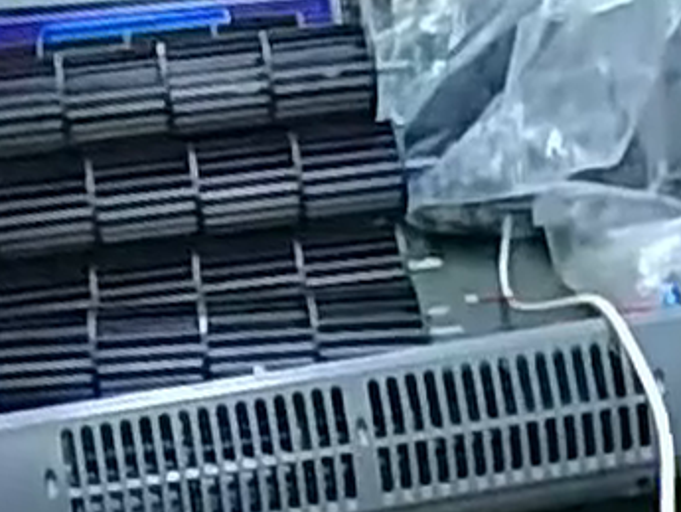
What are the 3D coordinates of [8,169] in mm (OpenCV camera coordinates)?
(-136, -36, 617)

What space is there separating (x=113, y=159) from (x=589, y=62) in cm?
22.1

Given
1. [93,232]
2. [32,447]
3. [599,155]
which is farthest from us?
[599,155]

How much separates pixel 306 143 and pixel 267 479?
151mm

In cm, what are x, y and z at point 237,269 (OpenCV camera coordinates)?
(-4.2, 0.6, 62.6)

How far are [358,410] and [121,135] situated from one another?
163mm

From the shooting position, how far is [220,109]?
0.623 metres

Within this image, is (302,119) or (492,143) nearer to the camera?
(302,119)

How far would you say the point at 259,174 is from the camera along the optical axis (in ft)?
2.052

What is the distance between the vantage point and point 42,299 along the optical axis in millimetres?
613

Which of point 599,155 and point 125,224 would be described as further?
point 599,155

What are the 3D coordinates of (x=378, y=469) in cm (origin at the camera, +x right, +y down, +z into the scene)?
(1.4, 7.8, 55.4)

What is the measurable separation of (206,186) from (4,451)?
0.486ft

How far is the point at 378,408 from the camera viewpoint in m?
0.556

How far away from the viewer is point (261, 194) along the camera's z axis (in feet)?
2.056

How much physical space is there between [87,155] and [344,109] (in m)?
0.107

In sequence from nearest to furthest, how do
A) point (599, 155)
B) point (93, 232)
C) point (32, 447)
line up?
1. point (32, 447)
2. point (93, 232)
3. point (599, 155)

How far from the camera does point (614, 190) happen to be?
0.715 m

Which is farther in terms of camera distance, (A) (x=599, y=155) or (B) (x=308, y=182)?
(A) (x=599, y=155)

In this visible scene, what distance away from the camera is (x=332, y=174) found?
0.627 m

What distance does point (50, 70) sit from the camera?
0.622m

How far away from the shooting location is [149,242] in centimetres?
62.4

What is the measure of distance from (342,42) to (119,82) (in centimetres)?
9.4
